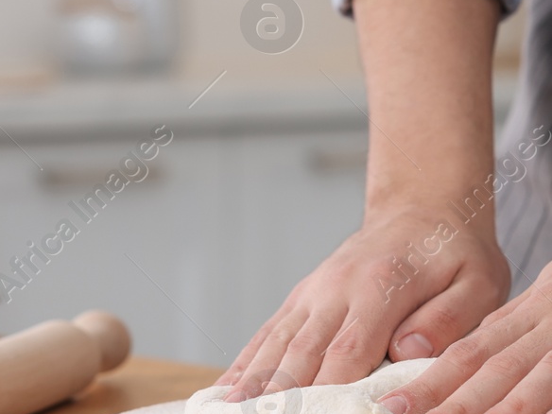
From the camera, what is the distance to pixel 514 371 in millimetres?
757

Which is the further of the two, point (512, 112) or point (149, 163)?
point (149, 163)

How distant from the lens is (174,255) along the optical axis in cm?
243

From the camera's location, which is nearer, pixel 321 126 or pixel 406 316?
pixel 406 316

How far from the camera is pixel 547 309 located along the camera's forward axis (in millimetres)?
781

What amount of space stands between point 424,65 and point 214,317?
59.7 inches

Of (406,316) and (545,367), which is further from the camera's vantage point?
(406,316)

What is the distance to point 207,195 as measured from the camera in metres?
2.43

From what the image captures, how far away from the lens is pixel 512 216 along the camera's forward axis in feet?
3.91

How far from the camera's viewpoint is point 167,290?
243 cm

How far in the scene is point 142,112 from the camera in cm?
235

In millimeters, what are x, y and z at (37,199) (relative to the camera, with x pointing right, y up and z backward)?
(-405, 12, -2345)

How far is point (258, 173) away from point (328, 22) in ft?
2.81

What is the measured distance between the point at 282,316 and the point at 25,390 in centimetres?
18

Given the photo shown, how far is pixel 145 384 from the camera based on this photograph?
1084mm

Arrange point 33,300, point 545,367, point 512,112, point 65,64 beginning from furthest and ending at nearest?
point 65,64, point 33,300, point 512,112, point 545,367

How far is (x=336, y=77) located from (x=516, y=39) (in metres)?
0.57

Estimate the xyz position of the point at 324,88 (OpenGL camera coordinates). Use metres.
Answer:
(0.09, 0.22, -2.49)

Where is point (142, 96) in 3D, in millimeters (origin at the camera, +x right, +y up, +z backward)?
(-232, 194, -2379)

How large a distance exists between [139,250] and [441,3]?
4.68ft

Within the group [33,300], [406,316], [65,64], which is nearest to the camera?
[406,316]

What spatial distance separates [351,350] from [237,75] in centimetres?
223

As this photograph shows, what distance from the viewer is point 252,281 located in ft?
8.18
